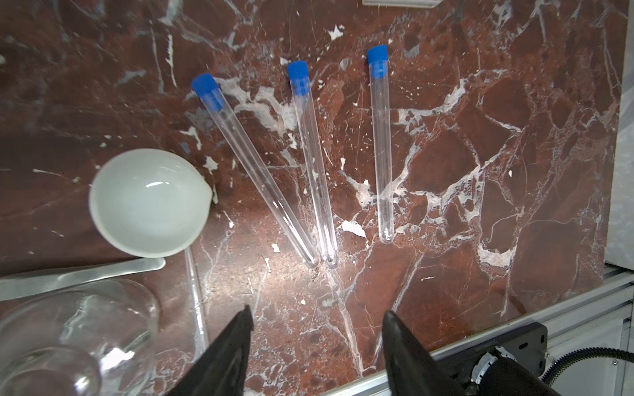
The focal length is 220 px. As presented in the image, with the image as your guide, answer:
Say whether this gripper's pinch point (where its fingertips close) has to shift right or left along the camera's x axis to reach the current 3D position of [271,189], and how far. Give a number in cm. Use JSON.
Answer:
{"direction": "left", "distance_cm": 3.6}

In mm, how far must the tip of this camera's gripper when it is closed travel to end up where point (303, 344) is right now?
139

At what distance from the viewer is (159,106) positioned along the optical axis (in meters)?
0.16

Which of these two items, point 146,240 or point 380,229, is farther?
point 380,229

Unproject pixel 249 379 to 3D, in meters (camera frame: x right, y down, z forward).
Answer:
(-0.059, 0.152, 0.198)

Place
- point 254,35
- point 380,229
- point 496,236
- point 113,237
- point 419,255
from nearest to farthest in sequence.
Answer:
1. point 113,237
2. point 254,35
3. point 380,229
4. point 419,255
5. point 496,236

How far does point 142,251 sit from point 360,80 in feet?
0.68

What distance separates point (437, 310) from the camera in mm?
249

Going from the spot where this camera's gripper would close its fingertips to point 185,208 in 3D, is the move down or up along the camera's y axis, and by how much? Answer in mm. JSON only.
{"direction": "up", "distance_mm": 43}

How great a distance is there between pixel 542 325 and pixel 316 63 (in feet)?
1.34

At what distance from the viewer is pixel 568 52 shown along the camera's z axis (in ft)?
0.85

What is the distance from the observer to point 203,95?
15.5cm

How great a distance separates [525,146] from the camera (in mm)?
259

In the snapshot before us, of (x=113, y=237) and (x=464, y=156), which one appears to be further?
(x=464, y=156)

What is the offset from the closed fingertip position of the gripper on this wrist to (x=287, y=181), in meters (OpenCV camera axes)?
(-0.023, -0.063, 0.094)

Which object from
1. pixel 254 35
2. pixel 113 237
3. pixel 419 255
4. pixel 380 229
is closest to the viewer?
pixel 113 237

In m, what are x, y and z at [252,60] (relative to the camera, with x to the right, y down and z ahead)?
(-0.048, -0.098, 0.170)

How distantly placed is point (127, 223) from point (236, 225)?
2.71 inches

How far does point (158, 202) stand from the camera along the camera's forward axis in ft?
0.50

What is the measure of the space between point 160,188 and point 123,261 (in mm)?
62

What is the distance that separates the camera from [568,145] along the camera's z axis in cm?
27.9

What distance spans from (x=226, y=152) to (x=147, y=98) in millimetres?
60

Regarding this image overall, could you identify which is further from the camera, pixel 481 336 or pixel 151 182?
pixel 481 336

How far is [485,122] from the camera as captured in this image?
0.783ft

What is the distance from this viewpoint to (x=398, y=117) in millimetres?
210

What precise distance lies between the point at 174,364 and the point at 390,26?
323 mm

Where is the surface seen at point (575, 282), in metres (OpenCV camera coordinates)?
(0.367, 0.114, 0.315)
